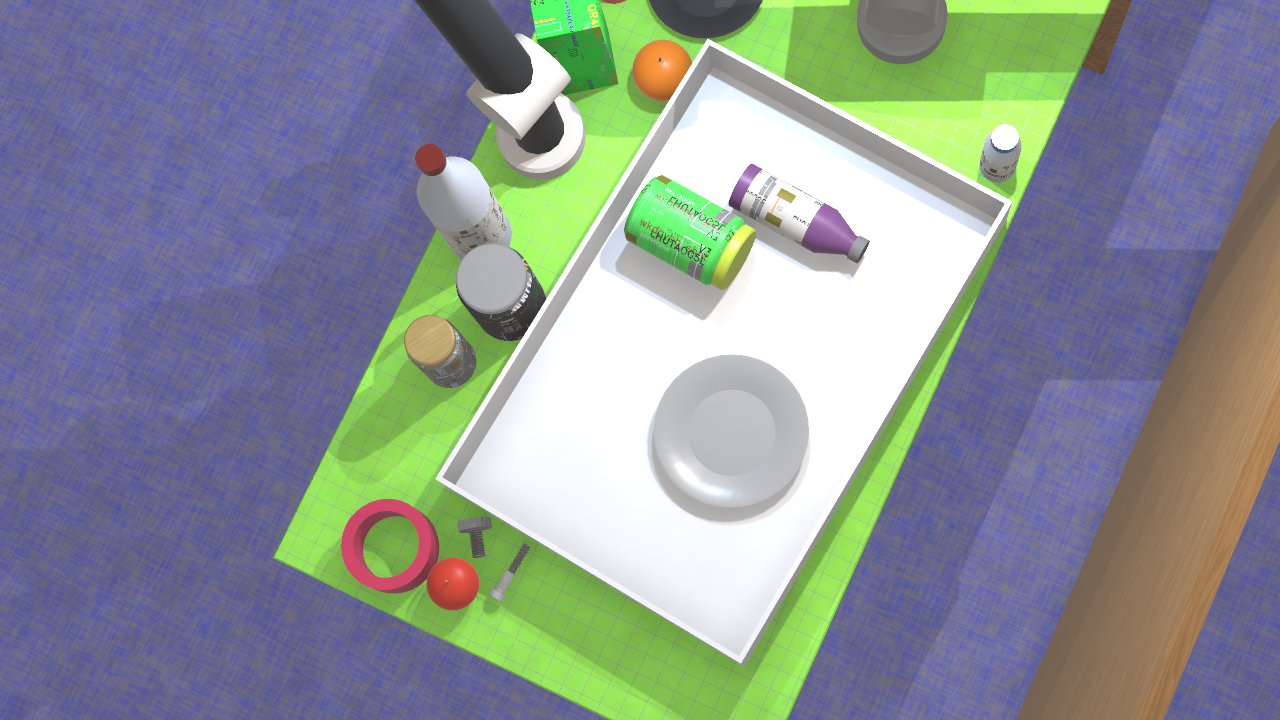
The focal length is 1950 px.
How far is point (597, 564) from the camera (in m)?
2.235
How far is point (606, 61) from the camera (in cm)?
227.6
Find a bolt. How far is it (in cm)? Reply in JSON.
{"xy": [475, 533], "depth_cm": 223.3}
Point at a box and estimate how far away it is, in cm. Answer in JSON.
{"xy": [576, 41], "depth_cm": 220.2}
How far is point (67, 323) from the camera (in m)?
3.259
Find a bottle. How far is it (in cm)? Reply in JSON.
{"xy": [1000, 153], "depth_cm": 219.9}
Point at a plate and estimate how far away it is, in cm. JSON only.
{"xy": [731, 431], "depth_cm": 224.7}
